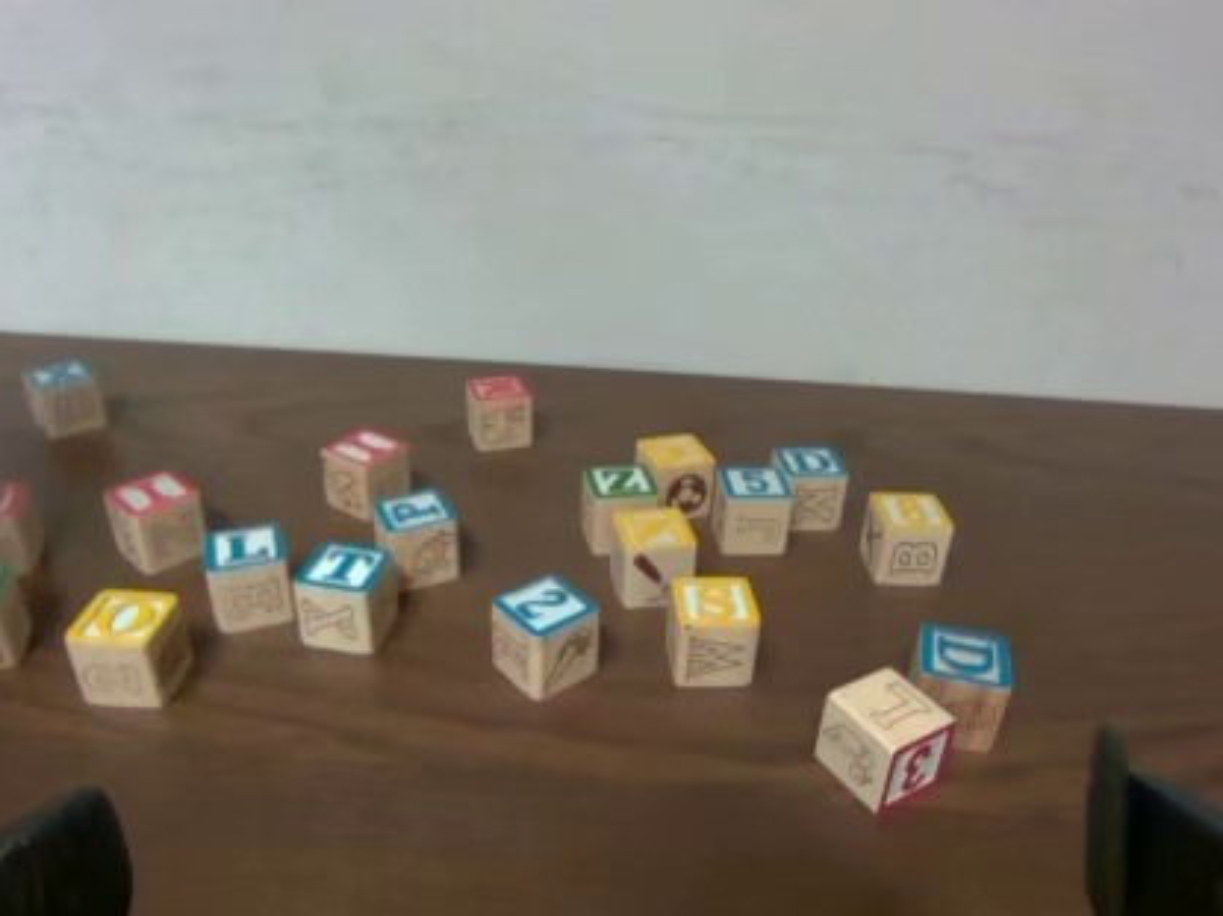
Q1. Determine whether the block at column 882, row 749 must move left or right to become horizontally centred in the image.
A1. left

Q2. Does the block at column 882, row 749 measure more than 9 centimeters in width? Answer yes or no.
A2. no

